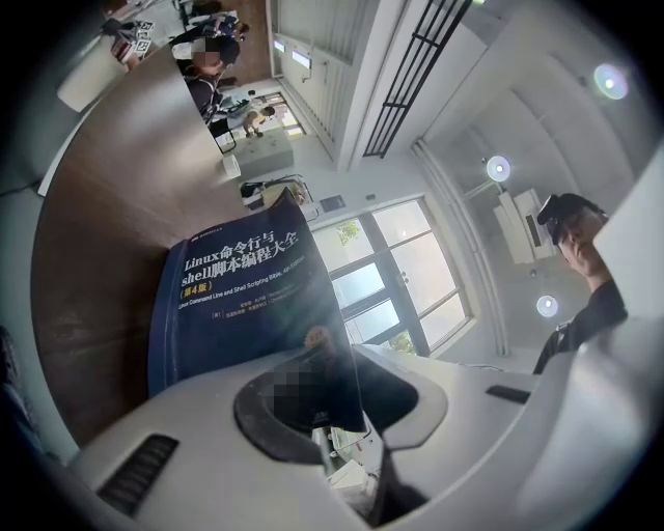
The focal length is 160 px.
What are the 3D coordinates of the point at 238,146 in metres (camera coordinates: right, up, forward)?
(-1.943, 2.425, 2.375)

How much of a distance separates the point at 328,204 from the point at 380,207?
122.0 cm

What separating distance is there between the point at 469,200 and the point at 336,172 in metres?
3.451

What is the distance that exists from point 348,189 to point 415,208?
74.05 inches

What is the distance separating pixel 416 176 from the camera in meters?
3.465

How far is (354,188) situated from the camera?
10.126 feet

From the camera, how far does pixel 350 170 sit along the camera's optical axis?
10.154ft

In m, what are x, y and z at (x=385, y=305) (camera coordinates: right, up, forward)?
(1.028, -0.777, 3.101)

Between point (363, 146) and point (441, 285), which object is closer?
point (363, 146)

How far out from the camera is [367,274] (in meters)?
3.157

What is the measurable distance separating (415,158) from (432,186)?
3.080ft

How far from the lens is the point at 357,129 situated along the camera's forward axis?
2128 millimetres

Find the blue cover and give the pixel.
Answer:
[238, 302]

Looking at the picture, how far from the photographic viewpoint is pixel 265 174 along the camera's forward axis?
111.42 inches

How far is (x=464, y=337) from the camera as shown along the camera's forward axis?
9.661 ft

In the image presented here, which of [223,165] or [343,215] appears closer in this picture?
[223,165]

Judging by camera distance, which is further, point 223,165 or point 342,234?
point 342,234

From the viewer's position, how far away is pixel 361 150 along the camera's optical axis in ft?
8.576
